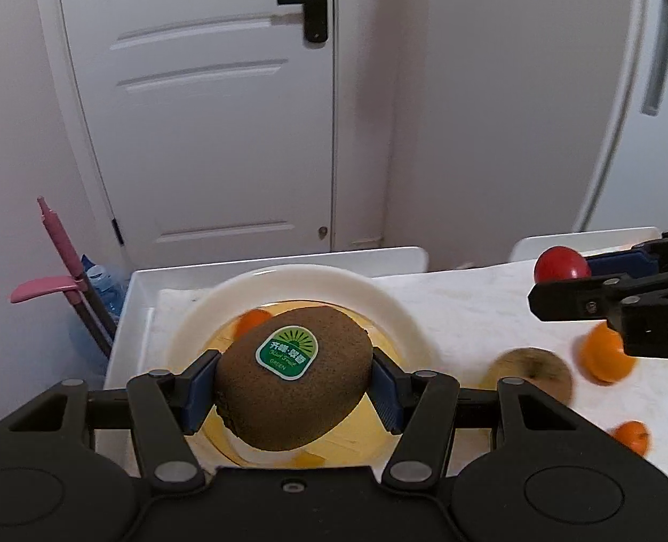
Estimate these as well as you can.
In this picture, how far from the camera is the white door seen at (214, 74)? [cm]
Roughly 98.4 cm.
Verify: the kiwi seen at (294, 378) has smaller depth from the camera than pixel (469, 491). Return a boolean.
False
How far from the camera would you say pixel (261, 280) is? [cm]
Roughly 33.5 cm.
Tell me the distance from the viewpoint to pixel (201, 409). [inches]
Roughly 4.3 in.
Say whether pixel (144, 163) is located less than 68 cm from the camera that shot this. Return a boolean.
False
